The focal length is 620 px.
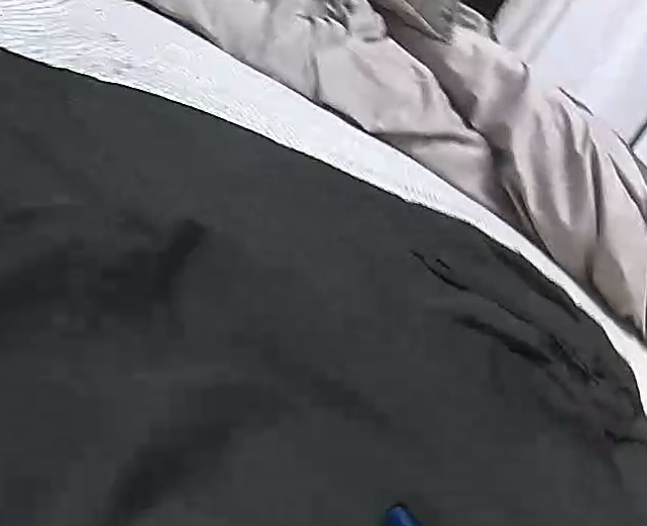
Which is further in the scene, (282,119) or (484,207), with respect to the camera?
(484,207)

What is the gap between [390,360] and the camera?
34.0 centimetres

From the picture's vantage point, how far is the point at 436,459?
0.301m

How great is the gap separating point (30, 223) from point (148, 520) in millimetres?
132

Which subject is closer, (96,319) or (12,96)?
(96,319)

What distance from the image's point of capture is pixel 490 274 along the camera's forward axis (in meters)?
0.570

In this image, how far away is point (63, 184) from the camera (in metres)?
0.292

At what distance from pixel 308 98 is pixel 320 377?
23.49 inches

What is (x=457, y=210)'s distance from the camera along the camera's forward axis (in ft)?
2.720

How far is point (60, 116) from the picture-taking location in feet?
1.135

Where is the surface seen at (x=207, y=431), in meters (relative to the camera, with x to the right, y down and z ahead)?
(-0.041, 0.061, 0.217)

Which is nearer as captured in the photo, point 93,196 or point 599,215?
point 93,196

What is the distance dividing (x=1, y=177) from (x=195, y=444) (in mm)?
159

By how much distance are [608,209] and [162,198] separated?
81.2cm

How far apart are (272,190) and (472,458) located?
218 mm

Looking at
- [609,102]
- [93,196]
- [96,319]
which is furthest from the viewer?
[609,102]

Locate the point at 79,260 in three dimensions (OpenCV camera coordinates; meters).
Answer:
(-0.097, -0.002, 0.234)

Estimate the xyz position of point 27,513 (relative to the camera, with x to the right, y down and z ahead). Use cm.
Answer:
(-8.0, 7.0, 14.8)

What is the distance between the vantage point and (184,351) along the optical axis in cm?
23.9

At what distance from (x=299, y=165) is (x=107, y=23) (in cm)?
30.4

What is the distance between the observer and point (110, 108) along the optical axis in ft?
1.299

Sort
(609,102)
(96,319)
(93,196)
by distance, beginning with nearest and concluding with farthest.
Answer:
1. (96,319)
2. (93,196)
3. (609,102)

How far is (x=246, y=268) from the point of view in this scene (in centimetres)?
31.7
